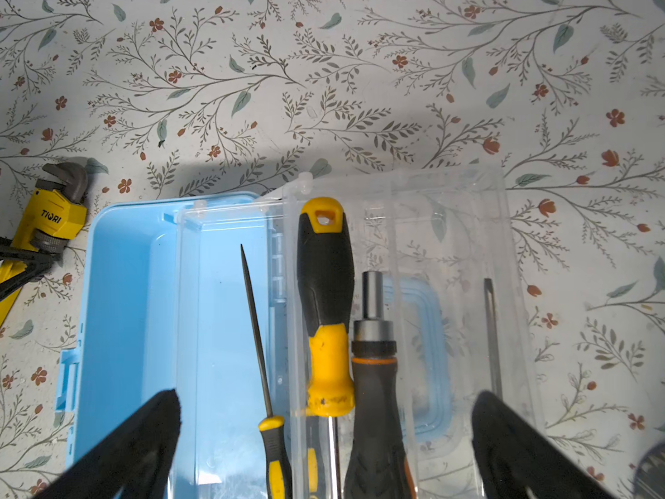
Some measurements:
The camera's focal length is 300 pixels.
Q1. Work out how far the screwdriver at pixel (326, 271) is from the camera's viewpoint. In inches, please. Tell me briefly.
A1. 6.4 inches or so.

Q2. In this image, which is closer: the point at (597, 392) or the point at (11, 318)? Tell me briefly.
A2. Pretty sure it's the point at (597, 392).

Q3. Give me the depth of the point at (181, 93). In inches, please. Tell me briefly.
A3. The camera is 13.5 inches from the point at (181, 93).

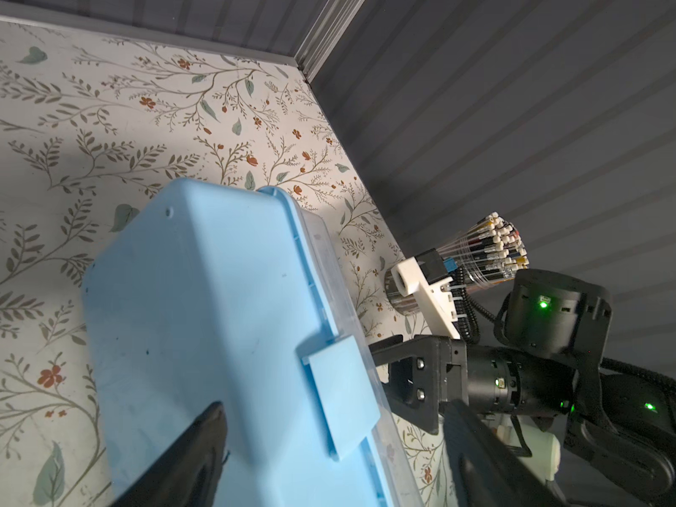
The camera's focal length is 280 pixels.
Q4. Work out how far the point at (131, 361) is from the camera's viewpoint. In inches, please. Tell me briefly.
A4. 6.5 inches or so.

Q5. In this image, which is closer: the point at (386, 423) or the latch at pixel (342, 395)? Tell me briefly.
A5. Pretty sure it's the latch at pixel (342, 395).

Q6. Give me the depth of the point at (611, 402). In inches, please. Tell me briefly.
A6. The camera is 8.7 inches from the point at (611, 402).

